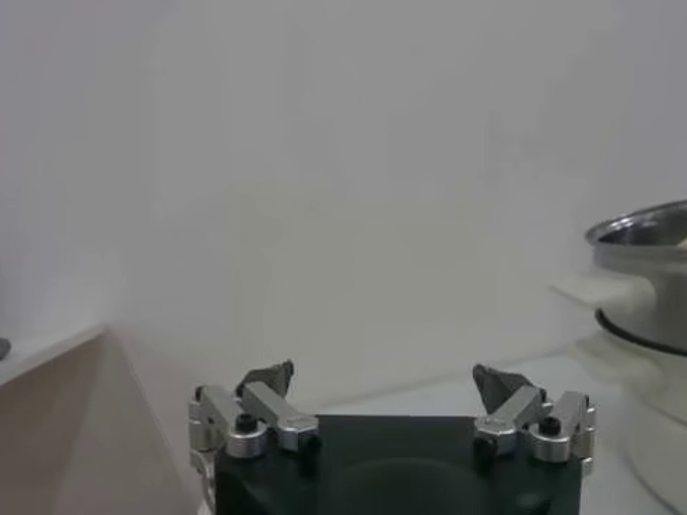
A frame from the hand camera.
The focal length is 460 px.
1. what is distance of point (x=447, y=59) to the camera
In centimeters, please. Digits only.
63.7
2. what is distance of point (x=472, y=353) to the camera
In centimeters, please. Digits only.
69.6
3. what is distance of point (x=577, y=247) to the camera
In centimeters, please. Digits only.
66.9
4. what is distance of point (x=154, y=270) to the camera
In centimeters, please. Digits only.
69.8
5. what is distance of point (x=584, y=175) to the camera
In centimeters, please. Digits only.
65.3
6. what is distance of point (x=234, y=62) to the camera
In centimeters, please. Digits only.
64.7
